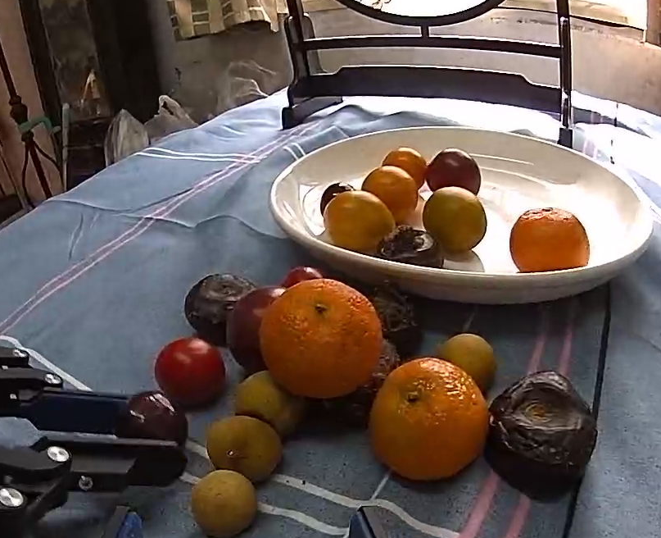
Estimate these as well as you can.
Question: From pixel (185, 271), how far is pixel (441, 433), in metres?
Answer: 0.215 metres.

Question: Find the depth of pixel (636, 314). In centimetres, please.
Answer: 23.8 centimetres.

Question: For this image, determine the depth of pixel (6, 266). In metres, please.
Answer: 0.377 metres.

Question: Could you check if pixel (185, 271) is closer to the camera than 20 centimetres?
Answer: No.

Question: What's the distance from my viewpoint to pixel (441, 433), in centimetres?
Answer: 15.5 centimetres.

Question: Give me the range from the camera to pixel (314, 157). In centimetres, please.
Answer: 39.7 centimetres.

